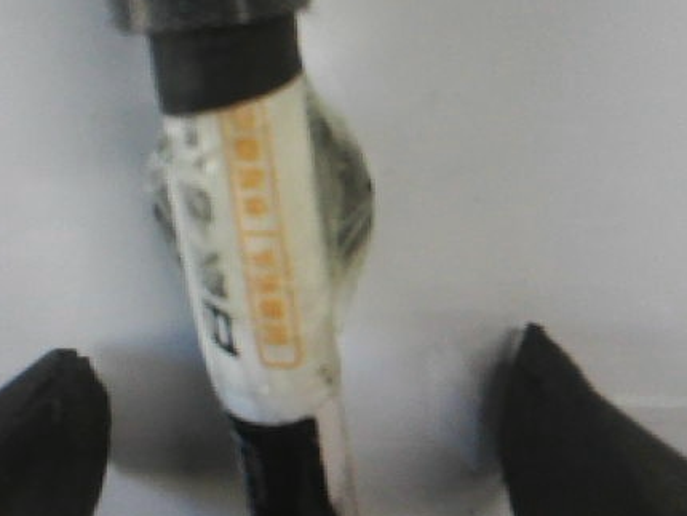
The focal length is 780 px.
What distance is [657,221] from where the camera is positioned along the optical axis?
115mm

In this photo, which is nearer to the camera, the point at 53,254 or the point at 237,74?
the point at 237,74

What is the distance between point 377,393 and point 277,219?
0.050 metres

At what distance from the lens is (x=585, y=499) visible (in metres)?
0.089

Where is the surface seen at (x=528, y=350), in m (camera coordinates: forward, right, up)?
(0.116, 0.027, -0.013)

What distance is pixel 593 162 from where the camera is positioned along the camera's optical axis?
11.2 cm

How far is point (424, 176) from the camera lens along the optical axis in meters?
0.113

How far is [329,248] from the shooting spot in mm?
104

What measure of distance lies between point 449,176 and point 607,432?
0.042 metres

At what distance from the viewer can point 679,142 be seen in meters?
0.111

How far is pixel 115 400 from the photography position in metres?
0.128

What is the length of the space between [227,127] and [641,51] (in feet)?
0.194

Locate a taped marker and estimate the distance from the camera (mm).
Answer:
[259,301], 91 mm

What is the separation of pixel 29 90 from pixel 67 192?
0.050ft

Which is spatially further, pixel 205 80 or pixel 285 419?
pixel 285 419

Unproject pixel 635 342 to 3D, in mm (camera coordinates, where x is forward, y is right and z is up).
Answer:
(124, 45, -13)

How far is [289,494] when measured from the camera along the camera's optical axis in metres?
0.104
